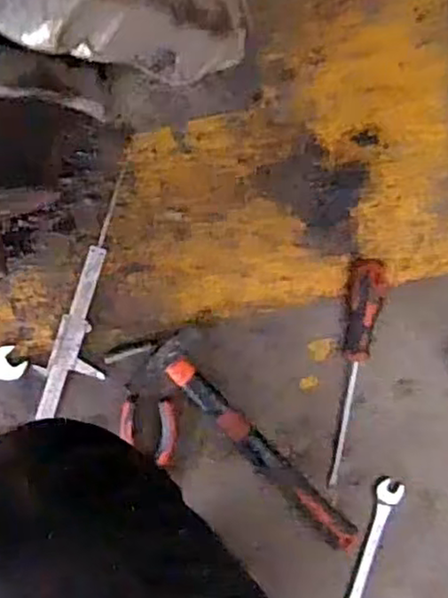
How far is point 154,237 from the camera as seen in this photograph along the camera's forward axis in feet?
2.204

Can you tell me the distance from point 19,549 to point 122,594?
66 mm

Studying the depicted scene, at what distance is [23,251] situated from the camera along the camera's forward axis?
2.127ft

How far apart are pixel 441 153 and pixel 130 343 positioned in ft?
1.205

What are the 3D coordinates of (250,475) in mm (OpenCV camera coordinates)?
(27, 182, 690)

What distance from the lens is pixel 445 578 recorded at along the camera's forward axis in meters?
0.719

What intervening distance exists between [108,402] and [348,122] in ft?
1.194

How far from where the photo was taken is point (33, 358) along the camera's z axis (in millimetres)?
657

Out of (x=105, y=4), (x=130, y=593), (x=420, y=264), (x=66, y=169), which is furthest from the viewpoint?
(x=420, y=264)

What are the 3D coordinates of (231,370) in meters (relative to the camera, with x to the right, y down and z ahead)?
(0.007, 0.074, 0.688)

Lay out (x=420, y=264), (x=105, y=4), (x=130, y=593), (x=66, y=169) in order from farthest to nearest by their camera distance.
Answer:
(x=420, y=264) > (x=66, y=169) > (x=130, y=593) > (x=105, y=4)

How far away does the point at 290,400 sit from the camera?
0.704 meters

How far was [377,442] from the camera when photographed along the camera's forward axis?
0.720m

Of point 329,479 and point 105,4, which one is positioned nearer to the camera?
point 105,4

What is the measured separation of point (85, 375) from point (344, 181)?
0.323 meters

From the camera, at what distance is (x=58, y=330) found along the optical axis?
0.660m

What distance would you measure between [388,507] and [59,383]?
367 millimetres

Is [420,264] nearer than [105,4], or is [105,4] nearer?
[105,4]

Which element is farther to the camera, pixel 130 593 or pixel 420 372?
pixel 420 372

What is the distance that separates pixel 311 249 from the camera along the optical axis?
698 millimetres

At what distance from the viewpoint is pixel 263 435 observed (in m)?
0.698

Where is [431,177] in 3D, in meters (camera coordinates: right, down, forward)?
(0.208, -0.122, 0.718)

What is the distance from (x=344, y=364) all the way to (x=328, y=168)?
0.199 metres
